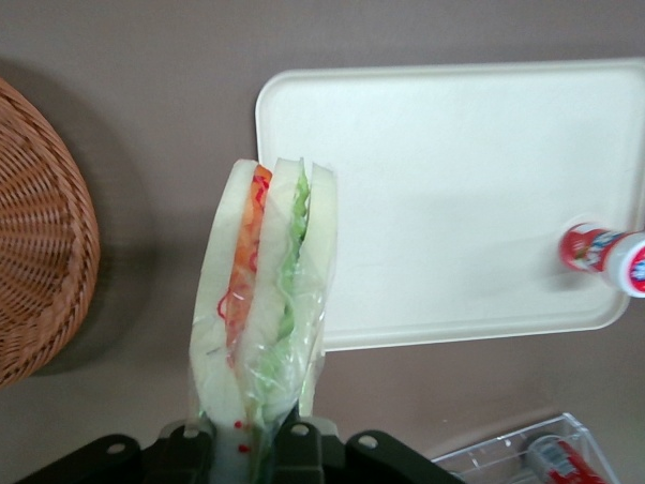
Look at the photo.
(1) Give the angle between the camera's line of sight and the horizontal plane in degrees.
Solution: 76 deg.
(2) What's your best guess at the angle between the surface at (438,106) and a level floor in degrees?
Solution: 0 deg.
